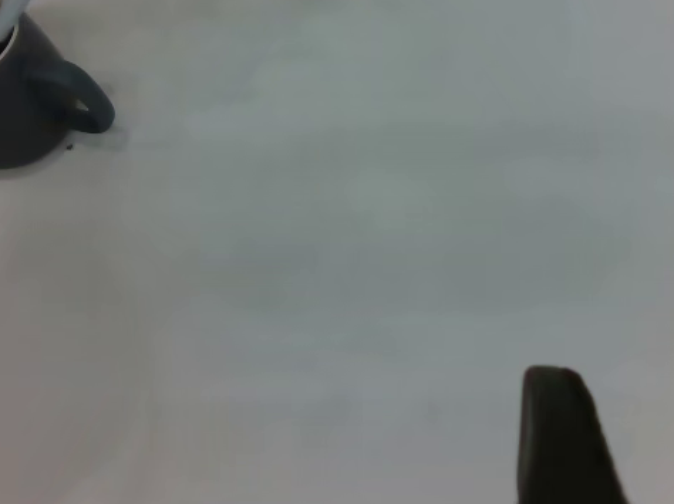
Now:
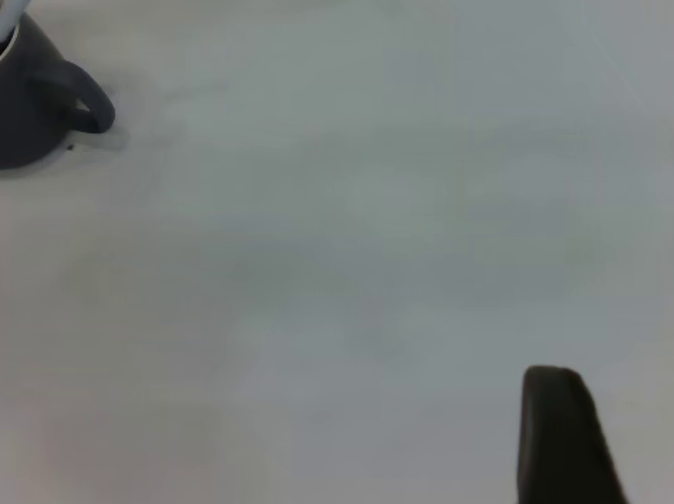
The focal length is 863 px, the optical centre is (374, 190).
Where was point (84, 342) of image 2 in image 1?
[84, 343]
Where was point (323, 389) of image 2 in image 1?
[324, 389]
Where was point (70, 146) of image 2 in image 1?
[69, 146]
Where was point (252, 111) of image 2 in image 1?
[252, 110]
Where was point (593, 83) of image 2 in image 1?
[593, 81]
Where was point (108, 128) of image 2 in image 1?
[108, 128]
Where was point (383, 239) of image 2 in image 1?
[383, 238]
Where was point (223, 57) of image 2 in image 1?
[223, 56]
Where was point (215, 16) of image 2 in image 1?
[214, 15]
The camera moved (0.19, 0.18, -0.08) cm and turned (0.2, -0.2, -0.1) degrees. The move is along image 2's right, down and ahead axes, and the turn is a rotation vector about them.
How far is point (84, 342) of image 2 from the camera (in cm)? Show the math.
Same point in image 1: (84, 343)
Lens distortion: small
Corrected for the turn = (84, 343) rotated by (-0.2, 0.2, 0.1) degrees = (87, 345)
Disparity in x = 87 - 84 = 3 px, too small to triangulate
Depth by eye ≈ 48.6 cm
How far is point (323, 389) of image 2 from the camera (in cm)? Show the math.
Same point in image 1: (324, 389)
Lens distortion: small
Corrected for the turn = (324, 389) rotated by (-0.2, 0.2, 0.1) degrees = (327, 392)
Disparity in x = 327 - 323 = 4 px, too small to triangulate
Depth by eye ≈ 46.8 cm
